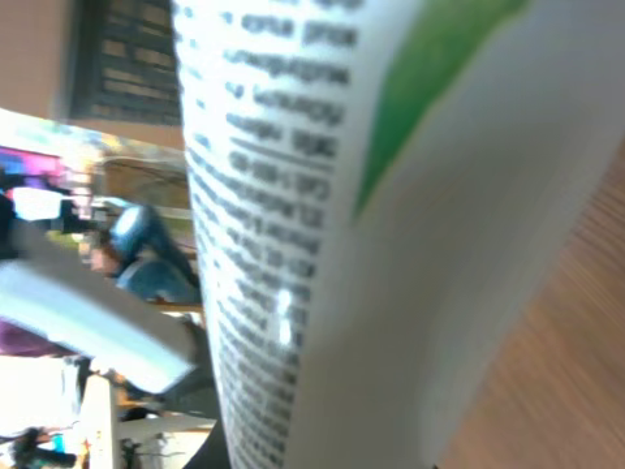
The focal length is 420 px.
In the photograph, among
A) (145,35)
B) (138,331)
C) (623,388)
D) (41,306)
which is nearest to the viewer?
(623,388)

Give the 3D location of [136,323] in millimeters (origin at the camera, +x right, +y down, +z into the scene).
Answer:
(-157, 79, 373)

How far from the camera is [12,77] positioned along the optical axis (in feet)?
2.172

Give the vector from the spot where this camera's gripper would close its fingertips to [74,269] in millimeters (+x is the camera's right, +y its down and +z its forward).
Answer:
(-185, -7, 232)

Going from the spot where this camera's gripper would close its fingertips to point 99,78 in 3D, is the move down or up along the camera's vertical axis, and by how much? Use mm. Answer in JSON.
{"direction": "up", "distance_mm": 197}

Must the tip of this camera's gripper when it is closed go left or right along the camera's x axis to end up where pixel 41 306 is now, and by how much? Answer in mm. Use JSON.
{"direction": "left", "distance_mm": 202}

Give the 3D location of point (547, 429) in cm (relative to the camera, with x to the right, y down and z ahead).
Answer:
(15.2, 12.6, 27.4)

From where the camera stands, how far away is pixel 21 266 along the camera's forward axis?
0.945 ft

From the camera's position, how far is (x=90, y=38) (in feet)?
1.314

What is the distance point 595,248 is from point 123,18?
44.2 cm

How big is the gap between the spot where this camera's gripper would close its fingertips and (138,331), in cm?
32.3

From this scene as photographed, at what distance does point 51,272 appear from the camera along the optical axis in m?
0.307

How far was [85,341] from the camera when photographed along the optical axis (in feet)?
1.156

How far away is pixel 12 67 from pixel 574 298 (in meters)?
0.812

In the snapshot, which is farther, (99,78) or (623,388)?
(99,78)

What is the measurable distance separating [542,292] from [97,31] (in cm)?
44.5

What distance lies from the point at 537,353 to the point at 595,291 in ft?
0.187

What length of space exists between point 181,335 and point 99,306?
92mm

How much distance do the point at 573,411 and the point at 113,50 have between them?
0.493 metres

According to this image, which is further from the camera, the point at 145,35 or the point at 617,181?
the point at 145,35

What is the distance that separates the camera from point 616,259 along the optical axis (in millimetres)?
250

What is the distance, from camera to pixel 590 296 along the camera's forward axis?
261mm

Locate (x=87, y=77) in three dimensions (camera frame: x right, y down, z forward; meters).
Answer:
(-0.231, -0.161, 0.427)

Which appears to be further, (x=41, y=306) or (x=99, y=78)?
(x=99, y=78)

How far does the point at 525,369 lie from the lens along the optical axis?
0.290 m

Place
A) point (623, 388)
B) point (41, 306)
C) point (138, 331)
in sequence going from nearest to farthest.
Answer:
1. point (623, 388)
2. point (41, 306)
3. point (138, 331)

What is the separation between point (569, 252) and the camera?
10.74 inches
